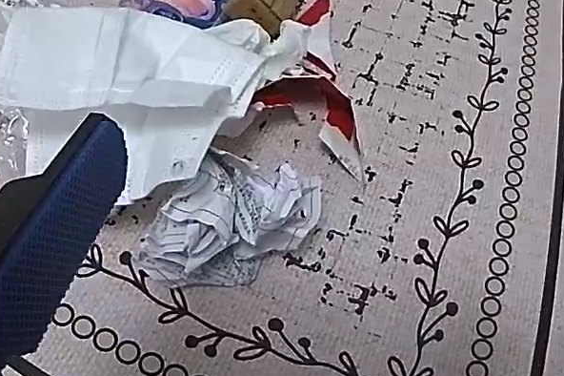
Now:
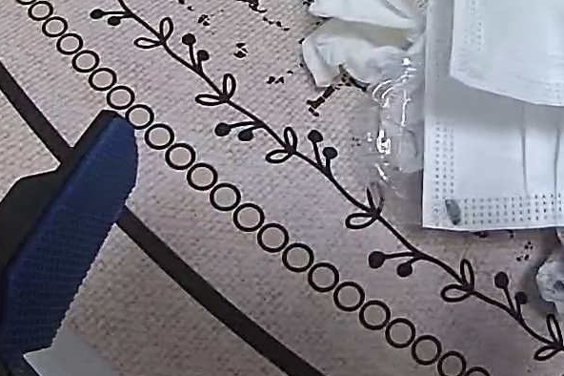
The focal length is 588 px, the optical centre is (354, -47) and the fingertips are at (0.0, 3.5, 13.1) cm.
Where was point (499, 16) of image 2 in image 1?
[42, 48]
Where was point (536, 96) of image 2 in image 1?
[58, 105]
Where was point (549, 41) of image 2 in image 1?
[83, 59]
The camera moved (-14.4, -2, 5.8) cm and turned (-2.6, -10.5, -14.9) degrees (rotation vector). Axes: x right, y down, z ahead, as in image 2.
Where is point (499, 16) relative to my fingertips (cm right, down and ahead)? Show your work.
Match in image 1: (42, 48)
Lens distortion: too large to triangulate
Estimated depth ~ 18.7 cm
Right of the camera ~ 4.8 cm
Down from the camera ~ 2.0 cm
From the fingertips = (right, down, depth) - fingertips = (4.8, 2.0, 18.7) - (0.0, 3.5, 13.1) = (4.8, -1.5, 5.6) cm
Between the fingers? no
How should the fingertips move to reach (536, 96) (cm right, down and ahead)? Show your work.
Match in image 1: (58, 105)
Lens distortion: too large to triangulate
Estimated depth ~ 16.9 cm
Right of the camera ~ 5.6 cm
Down from the camera ~ 4.3 cm
From the fingertips = (right, down, depth) - fingertips = (5.6, 4.3, 16.9) - (0.0, 3.5, 13.1) = (5.6, 0.8, 3.8) cm
Between the fingers? no
